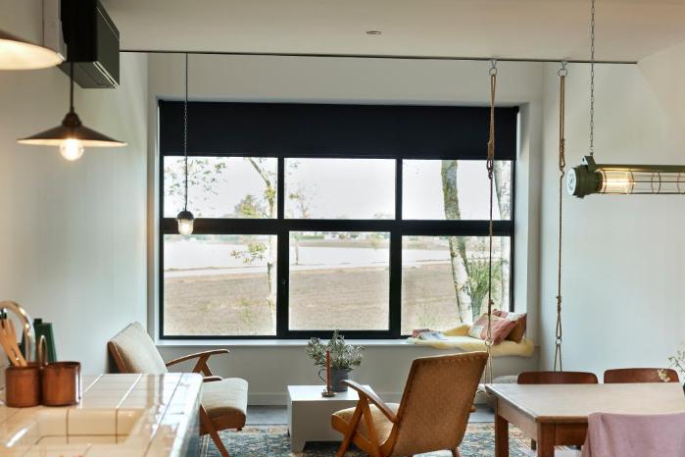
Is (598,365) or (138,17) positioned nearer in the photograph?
(138,17)

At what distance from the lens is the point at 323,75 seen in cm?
776

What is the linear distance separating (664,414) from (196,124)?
540 cm

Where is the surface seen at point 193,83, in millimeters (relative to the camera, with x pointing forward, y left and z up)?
(7631, 1336, 1295)

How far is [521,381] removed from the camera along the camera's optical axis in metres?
4.71

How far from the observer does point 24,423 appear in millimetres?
2700

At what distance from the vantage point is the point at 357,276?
806 cm

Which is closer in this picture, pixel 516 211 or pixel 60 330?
pixel 60 330

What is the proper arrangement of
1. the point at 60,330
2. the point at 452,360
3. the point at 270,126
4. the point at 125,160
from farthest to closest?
the point at 270,126, the point at 125,160, the point at 452,360, the point at 60,330

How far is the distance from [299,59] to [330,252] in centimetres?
180

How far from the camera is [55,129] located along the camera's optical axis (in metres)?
2.81

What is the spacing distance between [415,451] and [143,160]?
3.76 meters

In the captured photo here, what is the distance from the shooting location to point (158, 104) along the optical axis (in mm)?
7792

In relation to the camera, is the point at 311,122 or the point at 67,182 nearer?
the point at 67,182

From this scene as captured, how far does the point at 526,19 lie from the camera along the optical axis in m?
4.91

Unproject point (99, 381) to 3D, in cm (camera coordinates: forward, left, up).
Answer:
(358, 103, -65)

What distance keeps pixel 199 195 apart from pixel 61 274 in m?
3.71

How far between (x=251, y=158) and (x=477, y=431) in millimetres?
3225

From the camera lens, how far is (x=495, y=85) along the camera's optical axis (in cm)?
785

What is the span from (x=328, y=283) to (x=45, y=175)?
4.35 metres

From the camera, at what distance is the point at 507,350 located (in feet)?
25.3

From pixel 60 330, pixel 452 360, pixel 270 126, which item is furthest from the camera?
pixel 270 126

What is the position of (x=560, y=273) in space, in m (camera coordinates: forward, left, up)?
(6.87, -1.76, -0.36)
